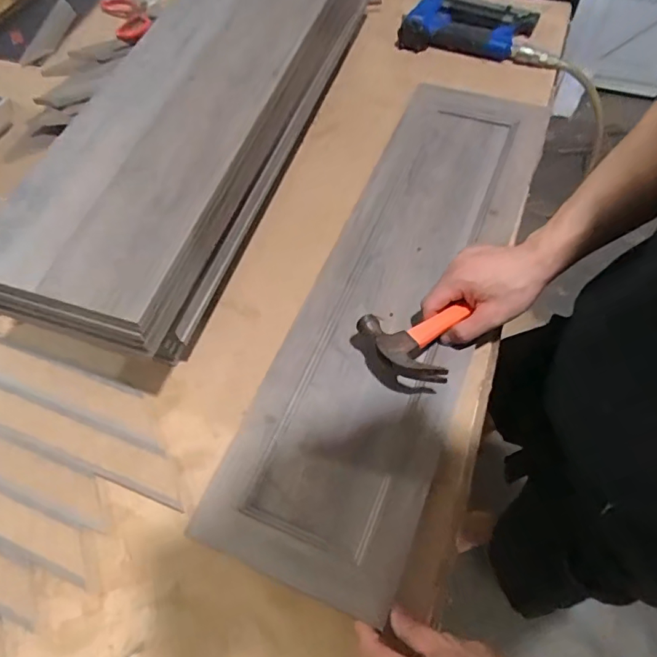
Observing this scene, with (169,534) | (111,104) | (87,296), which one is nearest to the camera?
(87,296)

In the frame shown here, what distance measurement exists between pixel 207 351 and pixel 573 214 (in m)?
0.407

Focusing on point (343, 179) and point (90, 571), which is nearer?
point (90, 571)

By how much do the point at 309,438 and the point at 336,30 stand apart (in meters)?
0.530

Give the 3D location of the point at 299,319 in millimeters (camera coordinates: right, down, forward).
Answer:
(-32, -10, 541)

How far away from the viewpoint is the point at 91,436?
0.510 meters

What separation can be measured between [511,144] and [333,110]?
25.9 centimetres

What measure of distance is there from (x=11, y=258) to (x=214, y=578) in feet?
1.112

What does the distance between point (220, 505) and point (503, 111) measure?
0.632m

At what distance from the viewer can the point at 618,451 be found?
1.554 ft

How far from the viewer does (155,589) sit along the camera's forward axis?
1.447ft

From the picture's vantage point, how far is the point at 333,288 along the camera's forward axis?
56.4 cm

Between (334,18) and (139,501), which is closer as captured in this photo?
(139,501)

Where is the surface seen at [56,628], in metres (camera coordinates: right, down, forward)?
(-0.239, 0.264, 0.429)

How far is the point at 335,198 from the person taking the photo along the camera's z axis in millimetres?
661

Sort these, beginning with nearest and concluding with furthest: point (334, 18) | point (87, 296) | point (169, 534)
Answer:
1. point (87, 296)
2. point (169, 534)
3. point (334, 18)

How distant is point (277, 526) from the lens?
451 mm

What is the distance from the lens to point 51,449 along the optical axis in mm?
509

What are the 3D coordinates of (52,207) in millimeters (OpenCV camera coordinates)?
(-264, -115, 466)

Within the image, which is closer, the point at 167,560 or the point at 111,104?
the point at 167,560

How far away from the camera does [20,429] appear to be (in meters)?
0.522

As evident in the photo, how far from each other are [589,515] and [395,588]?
8.04 inches

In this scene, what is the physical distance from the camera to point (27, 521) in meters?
0.472
